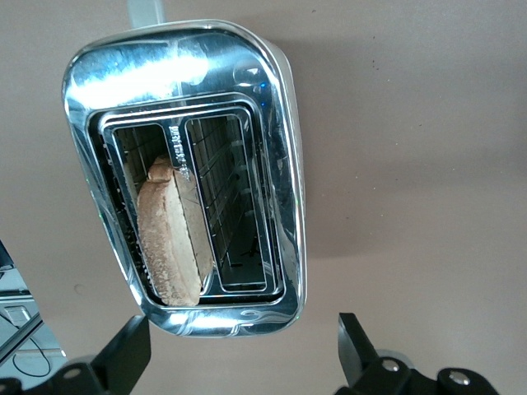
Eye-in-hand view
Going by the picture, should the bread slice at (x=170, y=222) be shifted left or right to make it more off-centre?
left

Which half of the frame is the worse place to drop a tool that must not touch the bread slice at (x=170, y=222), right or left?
left

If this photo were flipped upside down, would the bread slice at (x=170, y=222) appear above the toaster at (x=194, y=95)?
yes

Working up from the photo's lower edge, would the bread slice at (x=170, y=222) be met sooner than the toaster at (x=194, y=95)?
yes

